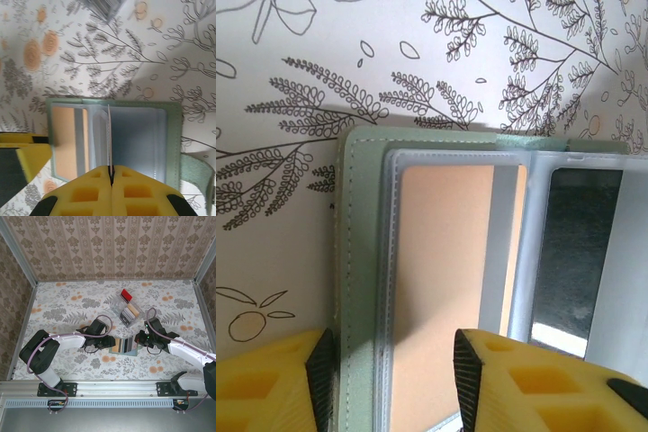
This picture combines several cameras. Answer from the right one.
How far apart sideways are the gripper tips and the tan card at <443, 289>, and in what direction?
1.5 cm to the right
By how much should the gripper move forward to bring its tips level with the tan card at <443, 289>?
1.6 cm
